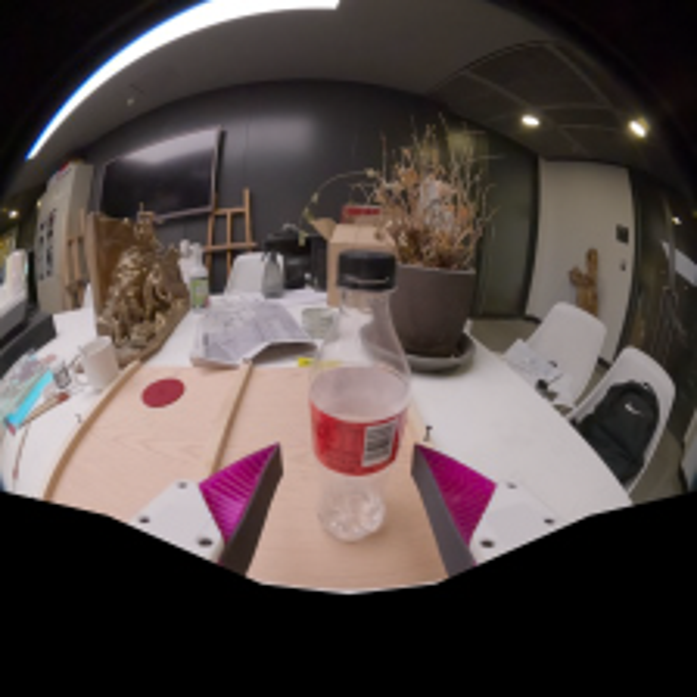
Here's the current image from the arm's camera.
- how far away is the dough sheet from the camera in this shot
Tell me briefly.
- No dough sheet in view, so I can't say.
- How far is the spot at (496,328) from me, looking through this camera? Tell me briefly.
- It's roughly 3089 millimeters from the lens.
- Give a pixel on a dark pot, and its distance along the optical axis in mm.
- (430,303), 475 millimeters
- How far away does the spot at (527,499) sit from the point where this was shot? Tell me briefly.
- The camera is 76 millimeters from the spot at (527,499).
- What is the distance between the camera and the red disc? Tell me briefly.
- It's about 389 millimeters away.
